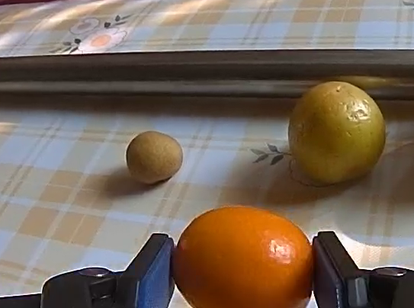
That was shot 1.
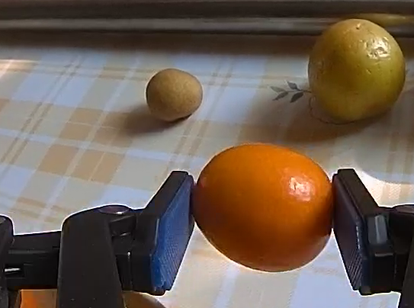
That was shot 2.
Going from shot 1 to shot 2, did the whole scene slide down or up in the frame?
Up.
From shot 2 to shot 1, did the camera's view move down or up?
Up.
